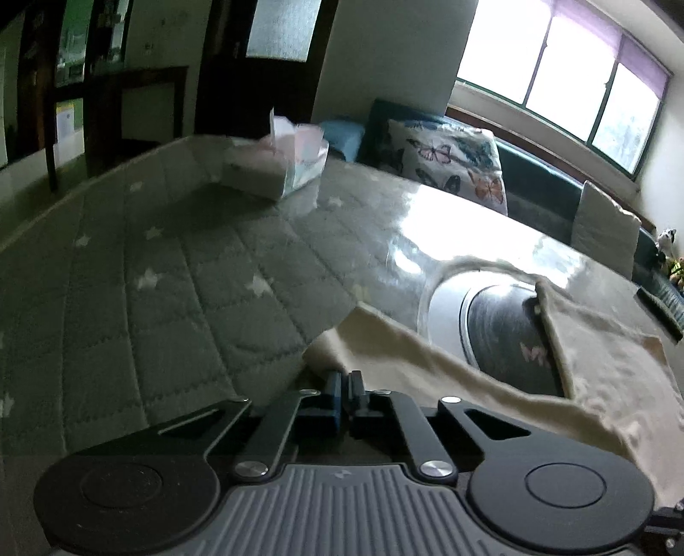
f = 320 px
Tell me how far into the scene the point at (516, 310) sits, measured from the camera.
29.3 centimetres

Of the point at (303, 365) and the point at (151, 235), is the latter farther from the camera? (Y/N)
Y

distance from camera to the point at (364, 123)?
163.4 centimetres

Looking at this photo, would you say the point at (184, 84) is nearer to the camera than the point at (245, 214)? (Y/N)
N

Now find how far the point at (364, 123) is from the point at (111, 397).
186.2 centimetres

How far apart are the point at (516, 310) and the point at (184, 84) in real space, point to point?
233.6 centimetres

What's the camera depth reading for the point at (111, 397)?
13.5 centimetres

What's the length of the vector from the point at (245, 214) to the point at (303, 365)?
18.7 centimetres

